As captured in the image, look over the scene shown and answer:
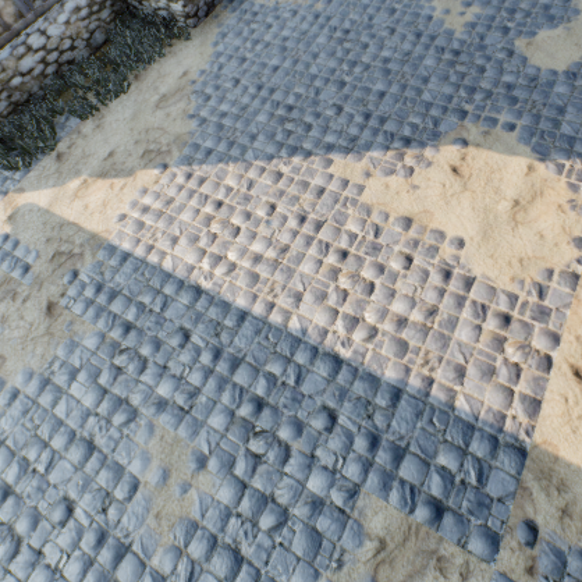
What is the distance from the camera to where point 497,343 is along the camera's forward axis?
4681 millimetres

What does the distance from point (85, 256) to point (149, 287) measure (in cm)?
120

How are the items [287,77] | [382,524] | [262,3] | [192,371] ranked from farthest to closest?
[262,3] → [287,77] → [192,371] → [382,524]

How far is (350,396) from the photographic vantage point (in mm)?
4854

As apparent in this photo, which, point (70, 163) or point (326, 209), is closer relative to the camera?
point (326, 209)

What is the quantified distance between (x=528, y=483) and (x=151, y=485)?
3674 mm

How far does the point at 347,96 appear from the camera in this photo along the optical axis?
6.62 meters

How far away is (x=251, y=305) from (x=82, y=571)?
9.71ft

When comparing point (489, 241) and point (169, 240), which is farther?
point (169, 240)

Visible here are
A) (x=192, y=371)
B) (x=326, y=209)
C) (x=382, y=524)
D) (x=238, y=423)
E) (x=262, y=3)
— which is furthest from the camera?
(x=262, y=3)

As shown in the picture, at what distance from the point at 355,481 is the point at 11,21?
8.78 m

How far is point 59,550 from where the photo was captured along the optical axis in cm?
499

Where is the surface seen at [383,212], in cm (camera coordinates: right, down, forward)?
(122, -105, 564)

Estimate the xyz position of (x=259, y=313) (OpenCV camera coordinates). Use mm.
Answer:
(-351, 236, 5483)

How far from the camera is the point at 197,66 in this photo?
25.4ft

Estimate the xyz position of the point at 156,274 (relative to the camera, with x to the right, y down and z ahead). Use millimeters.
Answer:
(-1738, -257, 6066)

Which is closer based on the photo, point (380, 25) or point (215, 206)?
point (215, 206)

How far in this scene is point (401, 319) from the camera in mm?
5034

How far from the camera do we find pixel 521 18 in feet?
21.3

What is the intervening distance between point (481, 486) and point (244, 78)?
675 centimetres

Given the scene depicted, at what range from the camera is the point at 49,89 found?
799 cm

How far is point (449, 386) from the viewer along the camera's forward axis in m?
4.64

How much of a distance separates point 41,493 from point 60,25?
749 centimetres
